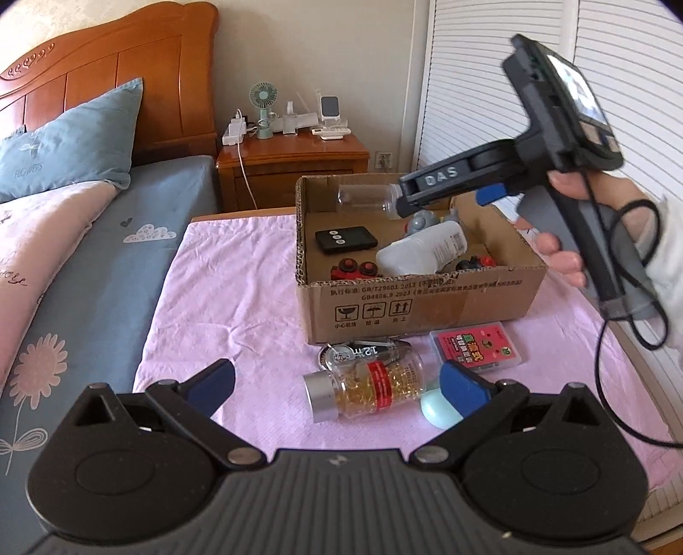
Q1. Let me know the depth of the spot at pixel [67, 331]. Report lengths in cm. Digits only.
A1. 38.1

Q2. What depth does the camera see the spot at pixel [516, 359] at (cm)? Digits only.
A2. 27.9

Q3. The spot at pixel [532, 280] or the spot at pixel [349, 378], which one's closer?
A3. spot at pixel [349, 378]

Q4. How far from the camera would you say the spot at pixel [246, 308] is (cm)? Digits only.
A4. 33.4

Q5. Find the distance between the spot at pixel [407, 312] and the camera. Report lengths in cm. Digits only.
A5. 28.5

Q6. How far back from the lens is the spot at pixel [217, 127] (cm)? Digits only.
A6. 105.1

